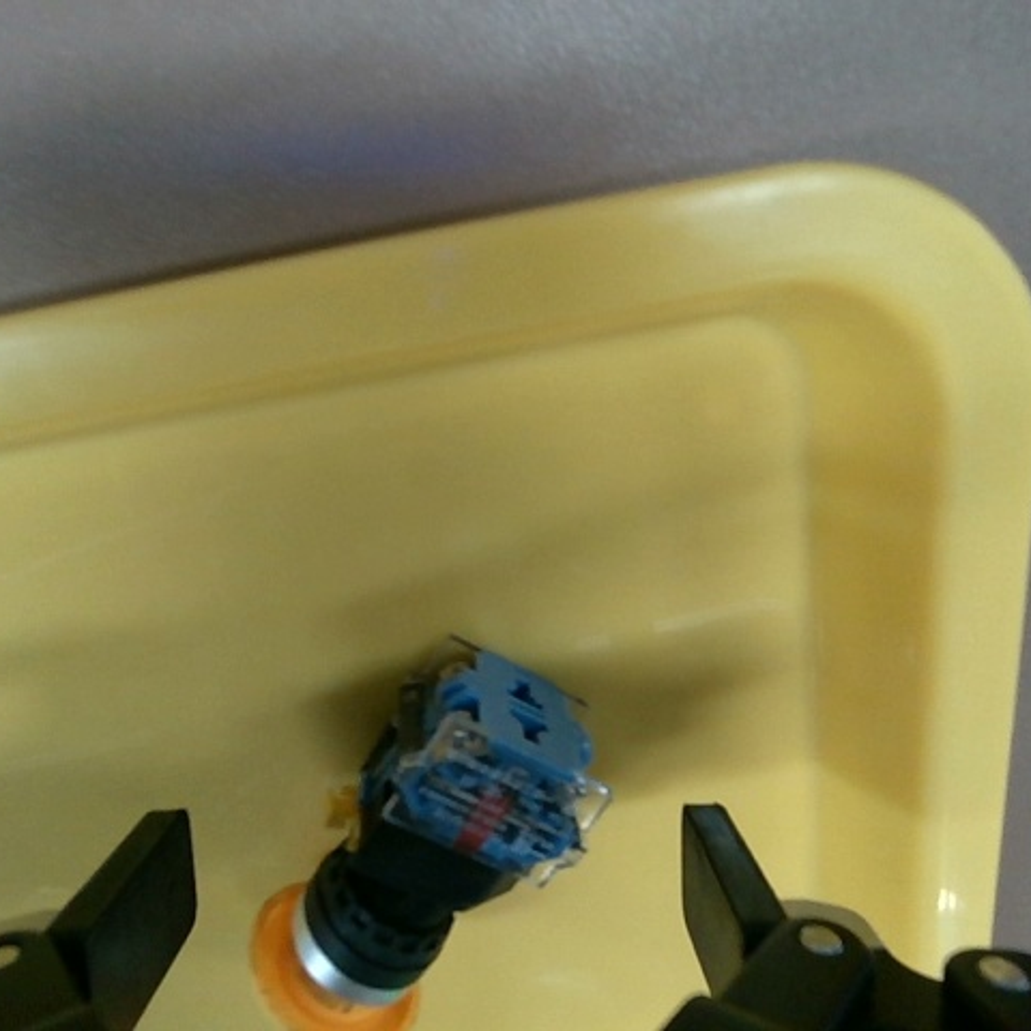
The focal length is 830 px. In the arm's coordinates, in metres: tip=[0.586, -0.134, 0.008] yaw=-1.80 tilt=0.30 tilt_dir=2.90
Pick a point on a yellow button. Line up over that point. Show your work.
Yellow button: pixel (445, 838)
Spot straight below the gripper: (437, 821)
Error right in the picture: about 0.002 m
Error up in the picture: about 0.013 m (measured parallel to the ground, though from here the point appears below the landing spot)
Picture right, in the arm's axes = (cos(yaw), sin(yaw)) = (cos(-1.80), sin(-1.80)) = (-0.227, -0.974)
Picture up, in the arm's axes = (-sin(yaw), cos(yaw)) = (0.974, -0.227)
Move = error right * picture right + error up * picture up = 0.002 * (-0.227, -0.974) + 0.013 * (0.974, -0.227) = (0.012, -0.005) m
New position = tip + move = (0.586, -0.134) + (0.012, -0.005) = (0.598, -0.139) m
Distance to move = sqrt(0.012^2 + (-0.005)^2) = 0.013 m
Lined up before the move (within 0.02 m)? 0.013 < 0.02, so yes
